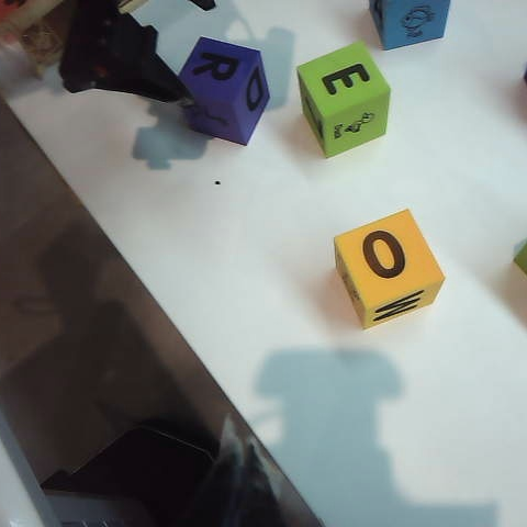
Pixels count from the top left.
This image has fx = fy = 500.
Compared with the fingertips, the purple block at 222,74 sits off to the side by 4.5 cm left.
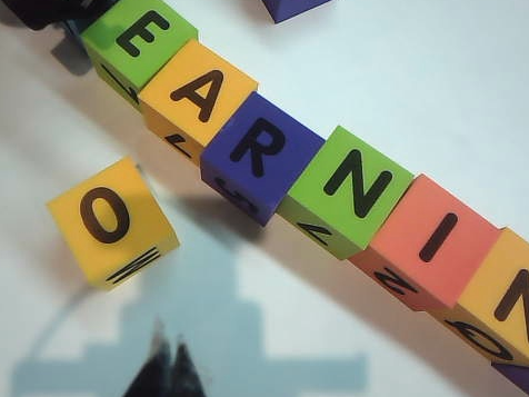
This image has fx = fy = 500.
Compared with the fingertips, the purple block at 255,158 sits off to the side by 2.4 cm right.
